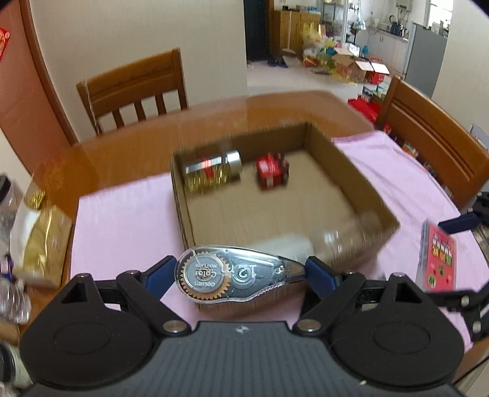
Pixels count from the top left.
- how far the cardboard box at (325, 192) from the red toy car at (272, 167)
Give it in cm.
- They're about 9.3 centimeters apart.
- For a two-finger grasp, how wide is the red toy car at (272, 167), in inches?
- 2.0 inches or so.
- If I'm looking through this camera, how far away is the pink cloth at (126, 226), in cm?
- The pink cloth at (126, 226) sits about 33.4 centimeters away.
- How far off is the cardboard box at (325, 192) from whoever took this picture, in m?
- The camera is 0.345 meters from the cardboard box at (325, 192).
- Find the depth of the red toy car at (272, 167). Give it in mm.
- The red toy car at (272, 167) sits about 345 millimeters away.
